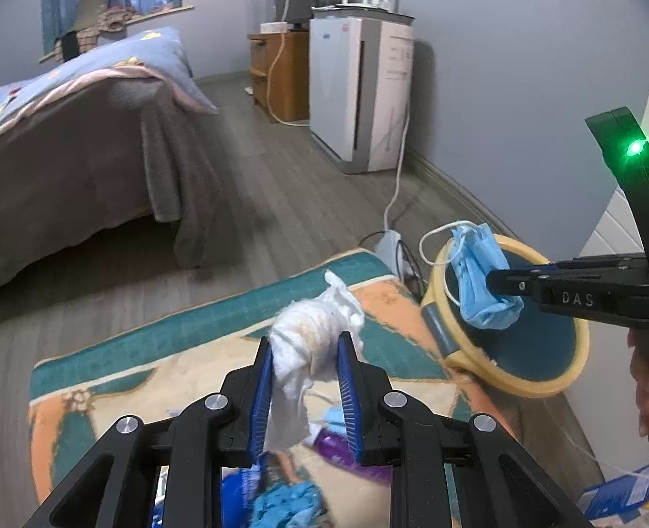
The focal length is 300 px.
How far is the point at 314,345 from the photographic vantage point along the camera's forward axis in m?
0.110

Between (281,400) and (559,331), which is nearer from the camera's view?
(281,400)

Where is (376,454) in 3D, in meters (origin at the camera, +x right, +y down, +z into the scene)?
(0.013, 0.046, 0.062)

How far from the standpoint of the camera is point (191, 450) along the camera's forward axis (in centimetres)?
5.3

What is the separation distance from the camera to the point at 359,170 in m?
1.040

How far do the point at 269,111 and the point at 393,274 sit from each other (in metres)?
1.402

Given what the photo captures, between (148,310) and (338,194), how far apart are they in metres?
0.654

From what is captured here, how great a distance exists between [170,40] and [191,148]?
0.869 meters

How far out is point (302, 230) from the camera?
2.636 ft

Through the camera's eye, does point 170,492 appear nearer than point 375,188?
Yes

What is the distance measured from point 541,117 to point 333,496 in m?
0.835

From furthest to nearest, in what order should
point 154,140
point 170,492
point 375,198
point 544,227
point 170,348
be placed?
point 375,198, point 544,227, point 154,140, point 170,348, point 170,492

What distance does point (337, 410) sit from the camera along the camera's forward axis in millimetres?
226

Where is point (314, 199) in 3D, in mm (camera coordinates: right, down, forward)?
(-30, -201, 916)

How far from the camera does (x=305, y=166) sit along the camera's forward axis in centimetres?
107.2

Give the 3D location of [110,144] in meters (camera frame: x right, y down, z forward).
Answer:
(-0.433, -0.250, 0.461)

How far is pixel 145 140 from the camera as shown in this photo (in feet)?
1.553

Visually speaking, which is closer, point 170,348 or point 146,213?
point 170,348

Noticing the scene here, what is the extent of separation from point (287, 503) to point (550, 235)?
0.799 metres

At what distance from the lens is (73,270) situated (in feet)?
2.134

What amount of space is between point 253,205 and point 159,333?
2.122ft

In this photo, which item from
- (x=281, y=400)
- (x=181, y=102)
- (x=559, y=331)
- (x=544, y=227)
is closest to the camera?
(x=281, y=400)

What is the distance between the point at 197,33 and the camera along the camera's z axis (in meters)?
2.004
